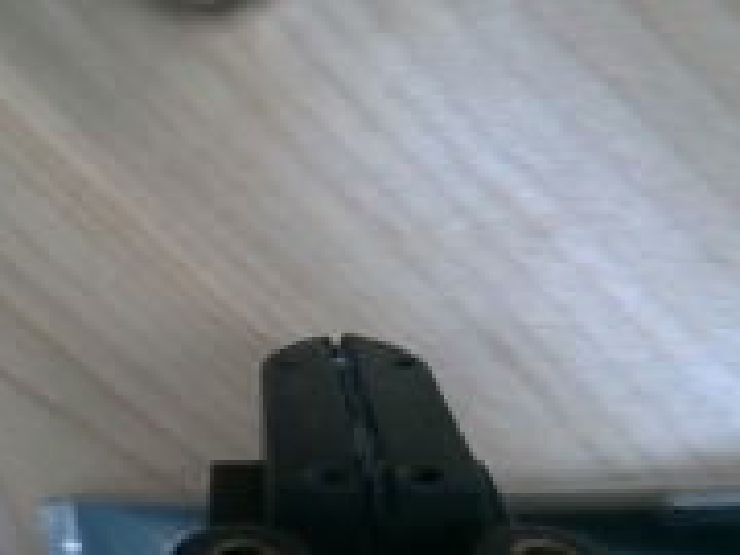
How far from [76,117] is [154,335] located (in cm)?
3.4

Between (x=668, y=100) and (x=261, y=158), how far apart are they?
56 mm

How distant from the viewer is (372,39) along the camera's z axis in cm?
13.0

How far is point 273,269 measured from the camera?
126 millimetres

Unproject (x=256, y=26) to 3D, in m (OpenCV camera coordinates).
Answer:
(-0.017, -0.036, 0.130)

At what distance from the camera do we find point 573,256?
0.127 m

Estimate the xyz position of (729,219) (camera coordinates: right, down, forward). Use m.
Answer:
(0.048, -0.007, 0.128)

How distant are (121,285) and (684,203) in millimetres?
79

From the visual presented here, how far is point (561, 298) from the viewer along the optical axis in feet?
0.416

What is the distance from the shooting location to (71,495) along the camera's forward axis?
0.123m

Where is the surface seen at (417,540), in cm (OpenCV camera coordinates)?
(0.4, 2.2, 7.5)

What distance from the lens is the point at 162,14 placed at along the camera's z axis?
13.0 cm

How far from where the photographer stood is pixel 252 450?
123 mm

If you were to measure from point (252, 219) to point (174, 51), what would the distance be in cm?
2.7

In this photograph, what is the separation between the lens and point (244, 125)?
0.422 ft

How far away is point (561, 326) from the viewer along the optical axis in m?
0.126
